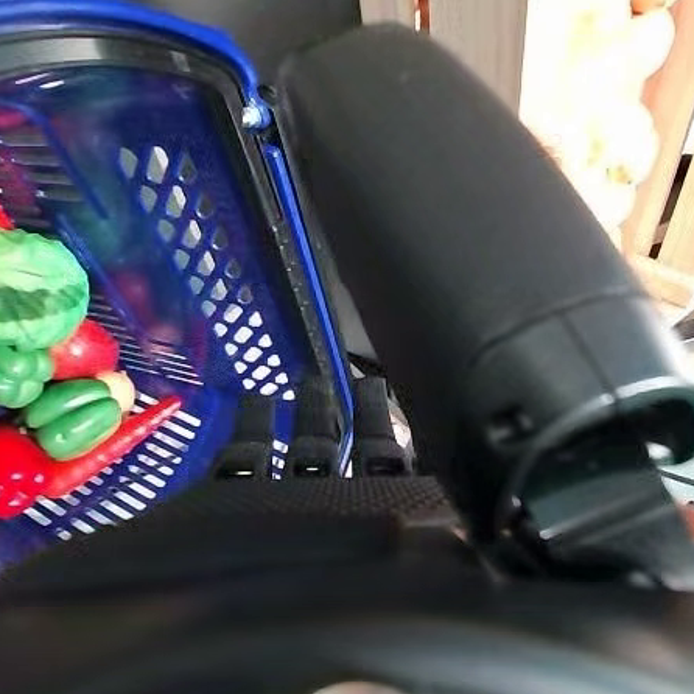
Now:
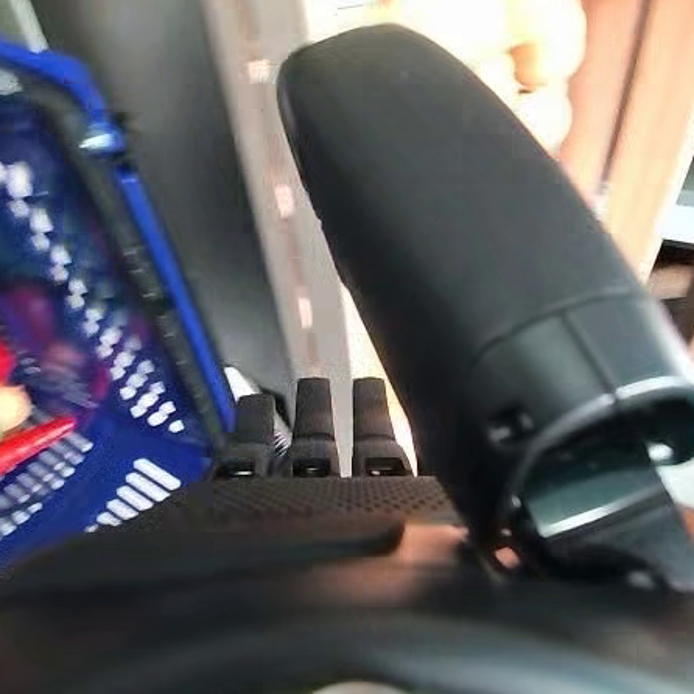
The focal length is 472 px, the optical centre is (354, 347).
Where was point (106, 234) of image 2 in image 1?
[250, 212]
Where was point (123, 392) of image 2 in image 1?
[237, 367]
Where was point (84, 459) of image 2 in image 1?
[195, 436]
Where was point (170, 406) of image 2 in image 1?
[283, 378]
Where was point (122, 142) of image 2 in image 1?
[268, 116]
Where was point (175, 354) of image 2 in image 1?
[306, 324]
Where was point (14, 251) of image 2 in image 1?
[136, 238]
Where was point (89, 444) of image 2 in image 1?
[197, 420]
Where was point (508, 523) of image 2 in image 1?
on the gripper
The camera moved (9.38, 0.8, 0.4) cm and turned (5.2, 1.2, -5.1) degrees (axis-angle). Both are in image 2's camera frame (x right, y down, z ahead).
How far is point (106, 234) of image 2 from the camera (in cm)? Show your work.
Match in image 1: (250, 212)
Lens distortion: small
Without the rotation = (250, 212) rotated by (-5.2, -1.2, 5.1) degrees = (252, 248)
Disparity in x = 252 - 106 = 146 px
Pixels from centre = 252 - 354 = -102 px
Depth = (focal length × move right - pixels from centre × move ahead) / disparity = (472 × 9.38 - (-102) × 0.4) / 146 = (4427.36 - (-40.8)) / 146 = 4468.16 / 146 = 30.6 cm
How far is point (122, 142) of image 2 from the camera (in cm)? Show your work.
Match in image 1: (268, 116)
Lens distortion: small
Without the rotation = (268, 116) rotated by (-5.2, -1.2, 5.1) degrees = (280, 159)
Disparity in x = 280 - 122 = 158 px
Pixels from centre = 280 - 354 = -74 px
Depth = (focal length × move right - pixels from centre × move ahead) / disparity = (472 × 9.38 - (-74) × 0.4) / 158 = (4427.36 - (-29.6)) / 158 = 4456.96 / 158 = 28.2 cm
